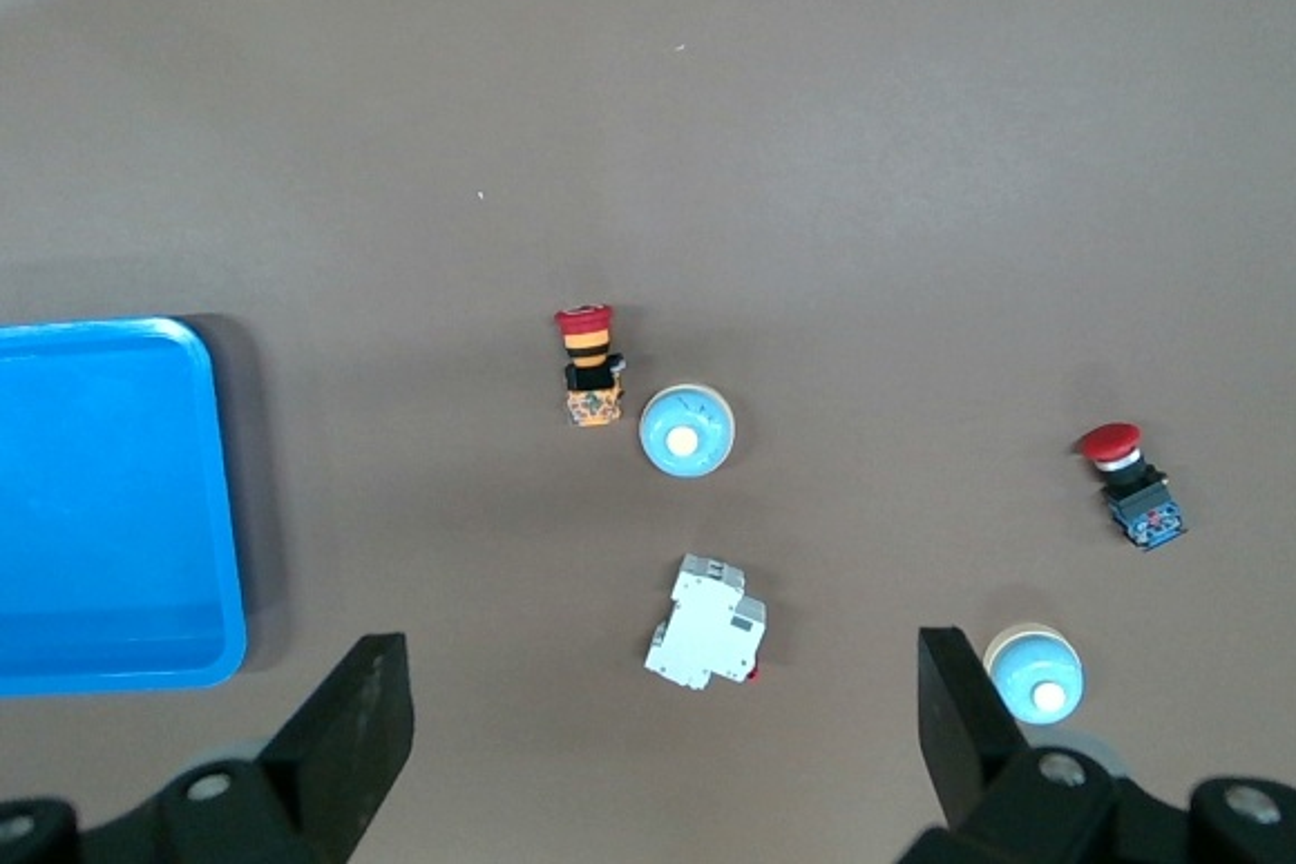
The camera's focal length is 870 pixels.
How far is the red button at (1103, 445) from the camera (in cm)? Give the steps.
Real size ≈ 3.8 cm
Opposite edges: (1083, 456), (1137, 429)
Size in pixels = √((1137 - 1083)² + (456 - 429)²) = 60 px
Distance = focal length · real size / size in pixels = 870 · 3.8 / 60 = 55.1 cm
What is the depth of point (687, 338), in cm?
59.3
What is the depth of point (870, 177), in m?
0.574
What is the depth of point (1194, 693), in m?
0.599
